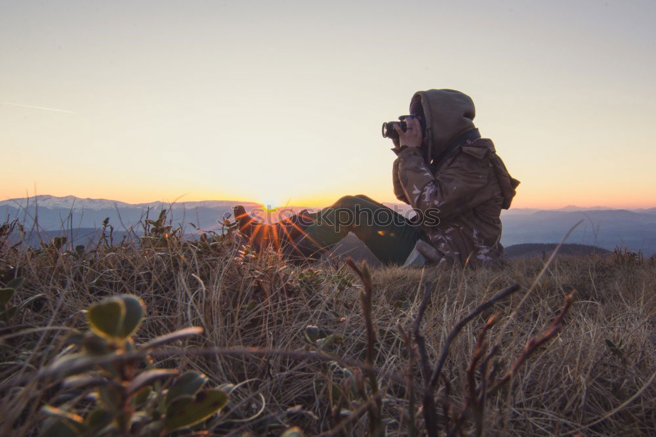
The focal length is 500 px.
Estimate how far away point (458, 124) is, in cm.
253.4
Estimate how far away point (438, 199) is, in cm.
238.0
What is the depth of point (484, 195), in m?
2.440
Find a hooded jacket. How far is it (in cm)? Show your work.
Position in the image: (455, 182)
Edge pixels: (437, 89), (471, 264)
Size in the image = √((471 − 437)² + (264 − 89)²) = 178 px
Physical size ≈ 88.0 cm
Distance from the camera = focal length × physical size ÷ size in the image = 500 × 88.0 ÷ 178 = 247.2 cm
